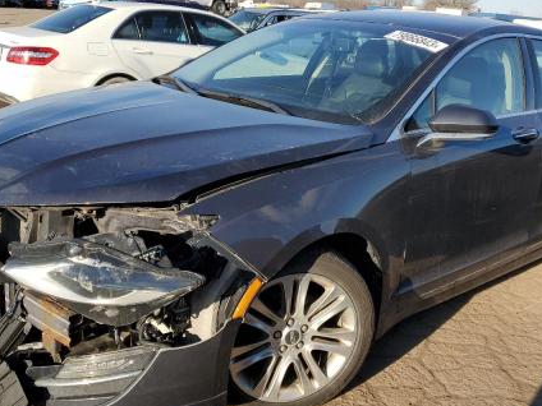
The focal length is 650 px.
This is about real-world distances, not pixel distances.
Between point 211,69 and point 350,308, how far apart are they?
188cm

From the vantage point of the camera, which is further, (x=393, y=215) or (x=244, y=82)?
(x=244, y=82)

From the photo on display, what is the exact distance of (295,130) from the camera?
287 centimetres

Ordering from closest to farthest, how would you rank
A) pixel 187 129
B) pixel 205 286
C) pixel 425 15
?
pixel 205 286
pixel 187 129
pixel 425 15

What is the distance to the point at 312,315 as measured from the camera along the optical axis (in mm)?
2773

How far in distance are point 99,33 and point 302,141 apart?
6.09 meters

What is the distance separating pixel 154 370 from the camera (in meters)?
2.29

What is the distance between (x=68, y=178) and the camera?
243 cm

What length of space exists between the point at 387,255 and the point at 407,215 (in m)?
0.22

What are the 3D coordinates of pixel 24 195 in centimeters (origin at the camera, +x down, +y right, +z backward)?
(-2, -88, -239)

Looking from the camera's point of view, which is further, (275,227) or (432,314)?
(432,314)

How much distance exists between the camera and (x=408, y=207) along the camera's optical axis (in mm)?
2995

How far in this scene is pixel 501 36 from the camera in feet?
12.2

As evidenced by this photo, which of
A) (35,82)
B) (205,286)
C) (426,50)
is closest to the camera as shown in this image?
(205,286)

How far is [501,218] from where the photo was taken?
142 inches

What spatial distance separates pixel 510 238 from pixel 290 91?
5.07 feet

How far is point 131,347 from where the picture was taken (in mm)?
2323

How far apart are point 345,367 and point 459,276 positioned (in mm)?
954

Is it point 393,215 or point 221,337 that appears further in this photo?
point 393,215

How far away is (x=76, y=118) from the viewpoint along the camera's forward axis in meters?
3.04

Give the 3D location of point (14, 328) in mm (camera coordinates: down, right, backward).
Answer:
(445, -904, -2343)

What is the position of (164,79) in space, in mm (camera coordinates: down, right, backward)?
(-751, -648, -4044)

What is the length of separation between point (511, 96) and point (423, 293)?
4.29ft
